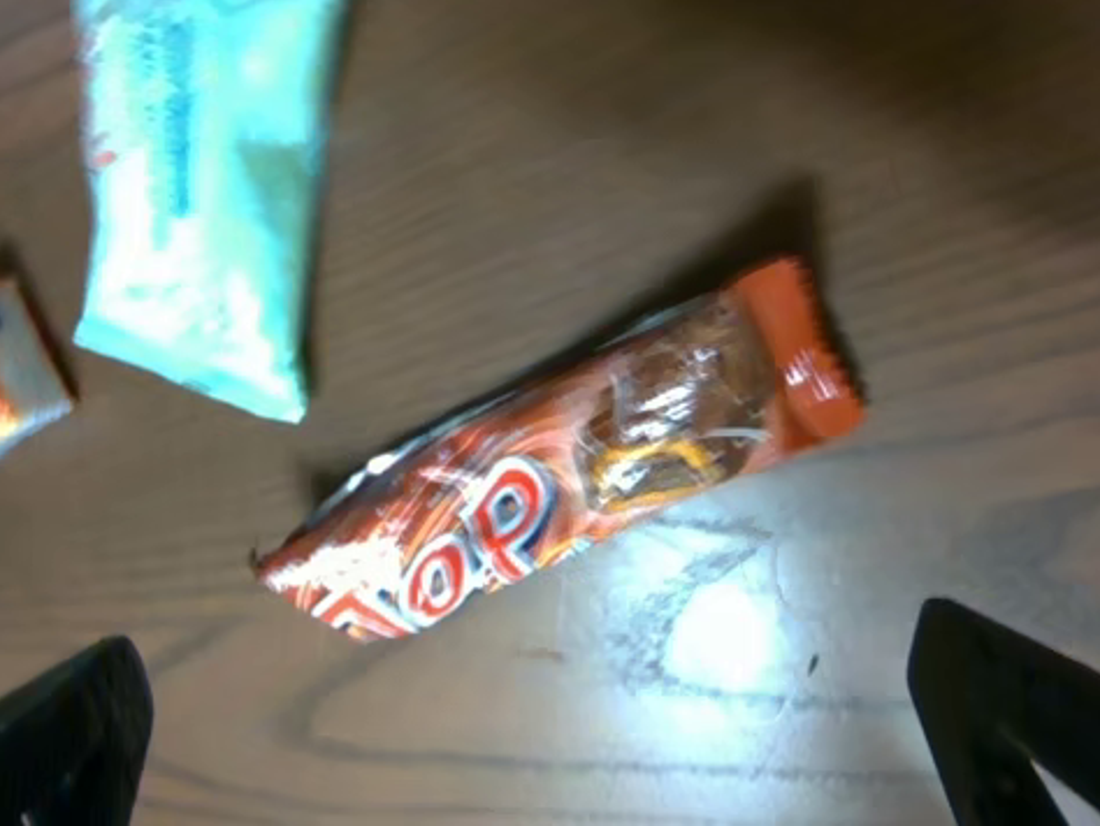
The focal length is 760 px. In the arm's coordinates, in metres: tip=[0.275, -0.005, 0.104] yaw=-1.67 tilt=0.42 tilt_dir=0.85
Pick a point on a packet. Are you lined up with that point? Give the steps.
Packet: pixel (713, 393)
Where the gripper would land: (640, 488)
Offset right in the image ~ 0.015 m
Offset up in the image ~ 0.024 m
Image right, in the arm's axes = (cos(yaw), sin(yaw)) = (cos(-1.67), sin(-1.67)) = (-0.099, -0.995)
Image up, in the arm's axes = (-sin(yaw), cos(yaw)) = (0.995, -0.099)
Move = offset right * image right + offset up * image up = 0.015 * (-0.099, -0.995) + 0.024 * (0.995, -0.099) = (0.022, -0.017) m
Target = tip + move = (0.275, -0.005) + (0.022, -0.017) = (0.297, -0.022) m
Length of the move = sqrt(0.022**2 + (-0.017)**2) = 0.028 m
Lined up (within 0.02 m)? 0.028 >= 0.02, so no
